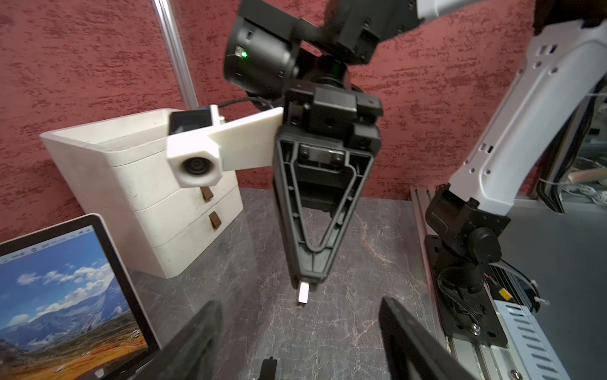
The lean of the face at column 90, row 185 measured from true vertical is 0 deg.
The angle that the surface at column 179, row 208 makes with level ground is 89 deg.
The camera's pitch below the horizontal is 27 deg.
